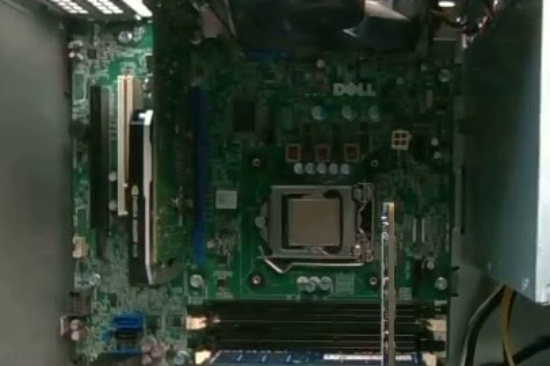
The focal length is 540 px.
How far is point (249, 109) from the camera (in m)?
0.341
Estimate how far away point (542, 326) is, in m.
0.358
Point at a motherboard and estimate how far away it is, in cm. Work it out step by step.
Location: (237, 171)
Edge pixels: (74, 204), (451, 213)
Apparent size = sqrt((451 - 74)**2 + (213 - 204)**2) = 377 px
Physical size ~ 24.3 cm
Depth = focal length * physical size / apparent size = 540 * 24.3 / 377 = 34.8 cm
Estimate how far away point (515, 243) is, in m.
0.231
